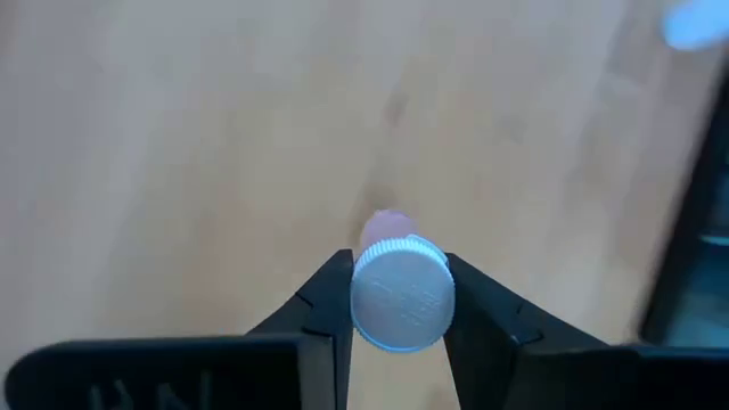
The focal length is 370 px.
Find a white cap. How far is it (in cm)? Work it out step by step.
Location: (403, 289)
Endpoints: (402, 238), (402, 351)
Size in pixels = 351 - 238 = 113 px
Physical size ~ 2.6 cm
Depth = focal length * physical size / size in pixels = 370 * 2.6 / 113 = 8.5 cm
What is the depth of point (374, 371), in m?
0.260
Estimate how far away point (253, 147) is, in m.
0.245
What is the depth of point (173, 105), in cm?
23.8
